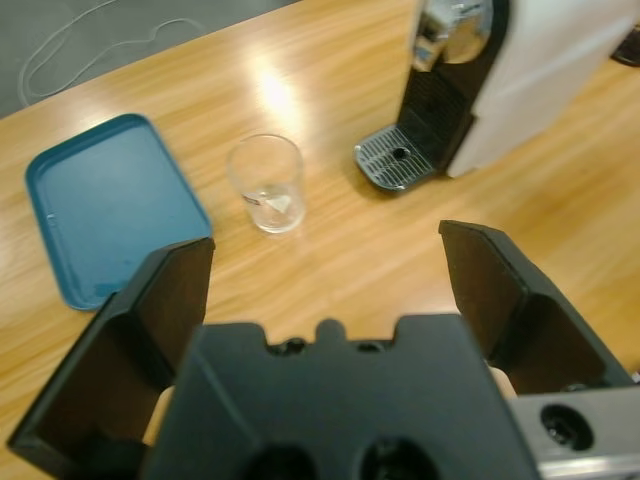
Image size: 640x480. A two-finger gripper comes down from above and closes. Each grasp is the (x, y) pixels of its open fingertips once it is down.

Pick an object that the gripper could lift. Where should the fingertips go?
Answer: [[224, 186], [307, 165]]

